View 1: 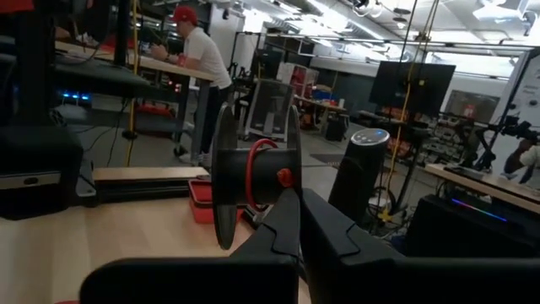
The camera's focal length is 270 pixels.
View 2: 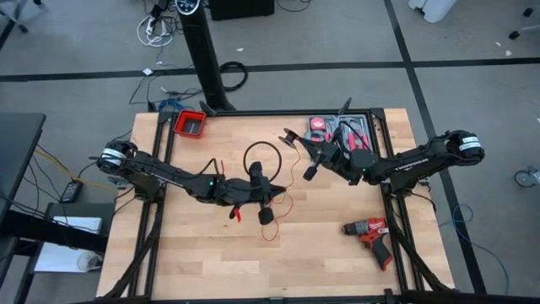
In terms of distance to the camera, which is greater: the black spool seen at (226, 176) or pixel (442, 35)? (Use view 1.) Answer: Pixel (442, 35)
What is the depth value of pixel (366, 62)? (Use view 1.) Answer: 17 feet
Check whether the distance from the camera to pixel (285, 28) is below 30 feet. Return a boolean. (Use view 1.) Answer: True
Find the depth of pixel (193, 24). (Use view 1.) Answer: 8 feet
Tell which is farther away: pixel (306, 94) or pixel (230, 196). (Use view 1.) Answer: Pixel (306, 94)
